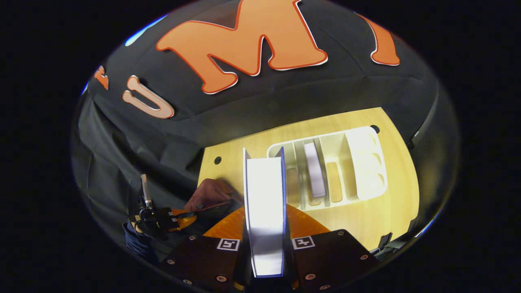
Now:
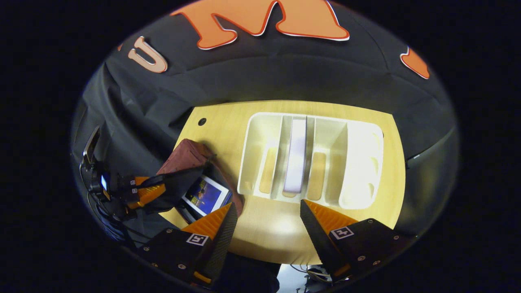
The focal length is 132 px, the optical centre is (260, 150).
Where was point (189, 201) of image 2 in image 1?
hidden
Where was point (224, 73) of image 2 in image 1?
[230, 114]
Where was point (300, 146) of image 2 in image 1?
[315, 161]
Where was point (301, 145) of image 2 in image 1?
[315, 160]
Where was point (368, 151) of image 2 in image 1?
[369, 149]
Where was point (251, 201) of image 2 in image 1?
hidden
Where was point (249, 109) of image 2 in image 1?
[258, 141]
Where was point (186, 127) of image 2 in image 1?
[203, 168]
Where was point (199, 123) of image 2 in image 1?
[215, 162]
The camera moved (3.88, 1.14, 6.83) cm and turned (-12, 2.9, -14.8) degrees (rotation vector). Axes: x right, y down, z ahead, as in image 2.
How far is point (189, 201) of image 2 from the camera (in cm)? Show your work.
Match in image 1: hidden, so can't triangulate
Estimated depth ≈ 44.6 cm
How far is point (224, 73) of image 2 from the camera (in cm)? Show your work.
Match in image 1: (230, 114)
Lens distortion: too large to triangulate
Estimated depth ≈ 35.9 cm
